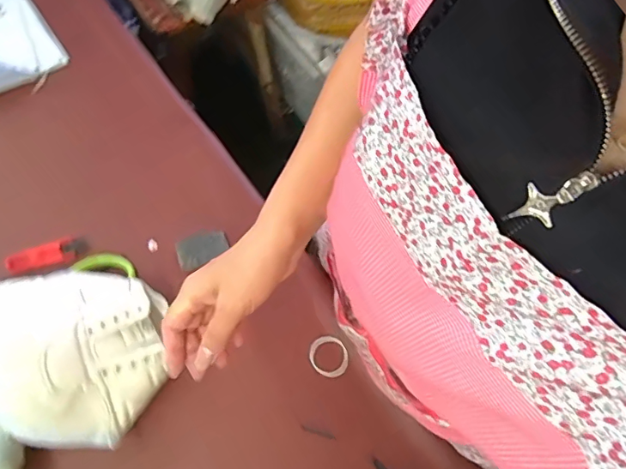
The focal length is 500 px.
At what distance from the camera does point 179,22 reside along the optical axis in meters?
1.081

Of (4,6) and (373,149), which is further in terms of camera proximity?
(4,6)

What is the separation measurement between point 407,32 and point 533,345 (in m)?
0.165

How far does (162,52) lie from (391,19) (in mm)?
1182

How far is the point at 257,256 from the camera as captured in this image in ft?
1.362

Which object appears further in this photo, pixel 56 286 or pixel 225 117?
pixel 225 117

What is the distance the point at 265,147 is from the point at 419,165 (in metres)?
1.320

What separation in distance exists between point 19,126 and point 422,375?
0.900 meters

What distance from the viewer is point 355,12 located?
3.983 ft

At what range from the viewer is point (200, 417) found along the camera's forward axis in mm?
687

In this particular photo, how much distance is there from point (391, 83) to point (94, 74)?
0.882 m

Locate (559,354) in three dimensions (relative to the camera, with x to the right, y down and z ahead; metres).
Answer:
(0.110, 0.054, 0.228)

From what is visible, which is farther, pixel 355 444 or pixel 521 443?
pixel 355 444

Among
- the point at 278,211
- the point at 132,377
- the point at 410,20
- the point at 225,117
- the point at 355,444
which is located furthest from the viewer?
the point at 225,117

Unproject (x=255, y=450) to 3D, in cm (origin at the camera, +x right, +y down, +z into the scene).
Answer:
(-7.8, 29.0, 67.4)

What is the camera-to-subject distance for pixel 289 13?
1318 mm

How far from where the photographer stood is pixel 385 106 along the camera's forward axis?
0.849ft

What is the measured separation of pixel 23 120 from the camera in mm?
914

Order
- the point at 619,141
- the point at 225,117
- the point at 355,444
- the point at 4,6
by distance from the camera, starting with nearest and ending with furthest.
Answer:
1. the point at 619,141
2. the point at 355,444
3. the point at 4,6
4. the point at 225,117

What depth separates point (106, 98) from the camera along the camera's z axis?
1.005 meters

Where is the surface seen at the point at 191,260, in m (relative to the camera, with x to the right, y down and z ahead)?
(-0.161, 0.034, 0.660)

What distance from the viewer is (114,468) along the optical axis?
0.640m

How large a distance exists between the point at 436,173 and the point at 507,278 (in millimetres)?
57
